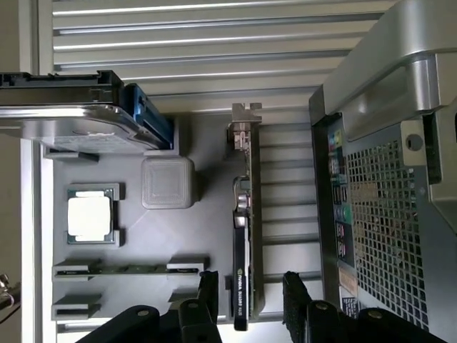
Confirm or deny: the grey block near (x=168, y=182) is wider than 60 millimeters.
no
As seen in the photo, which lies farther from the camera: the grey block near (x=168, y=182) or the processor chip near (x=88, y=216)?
The processor chip is further.
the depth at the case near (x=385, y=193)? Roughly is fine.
Its depth is about 19 centimeters.
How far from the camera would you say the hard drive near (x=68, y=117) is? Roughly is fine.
Around 16 centimeters.
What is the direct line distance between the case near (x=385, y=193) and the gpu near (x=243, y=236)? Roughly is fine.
About 10 centimeters apart.
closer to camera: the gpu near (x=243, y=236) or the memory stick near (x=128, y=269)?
The gpu.
